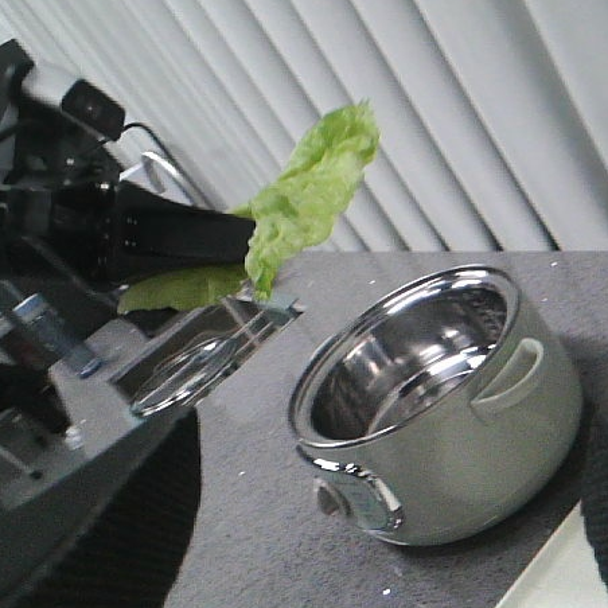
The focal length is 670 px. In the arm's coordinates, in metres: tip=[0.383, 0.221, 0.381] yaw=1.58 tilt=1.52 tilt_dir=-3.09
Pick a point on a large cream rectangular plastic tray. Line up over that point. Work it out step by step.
Large cream rectangular plastic tray: at (557, 596)
Spot straight below the gripper: below the image
Offset right in the image ≈ -0.068 m
Offset up in the image ≈ 0.230 m
Image right, in the arm's axes = (cos(yaw), sin(yaw)) = (cos(1.58), sin(1.58)) = (-0.009, 1.000)
Image up, in the arm's axes = (-sin(yaw), cos(yaw)) = (-1.000, -0.009)
Move = offset right × image right + offset up × image up = -0.068 × (-0.009, 1.000) + 0.230 × (-1.000, -0.009) = (-0.229, -0.070) m
Target = tip + move = (0.383, 0.221) + (-0.229, -0.070) = (0.154, 0.151) m
Distance to move = √((-0.229)² + (-0.070)²) = 0.239 m
Lined up before moving (within 0.02 m)? 0.239 ≥ 0.02, so no
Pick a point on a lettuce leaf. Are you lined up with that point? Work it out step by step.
Lettuce leaf: at (295, 210)
Spot straight below the gripper: below the image
Offset right in the image ≈ -0.067 m
Offset up in the image ≈ 0.259 m
Image right, in the arm's axes = (cos(yaw), sin(yaw)) = (cos(1.58), sin(1.58)) = (-0.009, 1.000)
Image up, in the arm's axes = (-sin(yaw), cos(yaw)) = (-1.000, -0.009)
Move = offset right × image right + offset up × image up = -0.067 × (-0.009, 1.000) + 0.259 × (-1.000, -0.009) = (-0.258, -0.069) m
Target = tip + move = (0.383, 0.221) + (-0.258, -0.069) = (0.125, 0.152) m
Distance to move = √((-0.258)² + (-0.069)²) = 0.267 m
Lined up (within 0.02 m)? 0.267 ≥ 0.02, so no
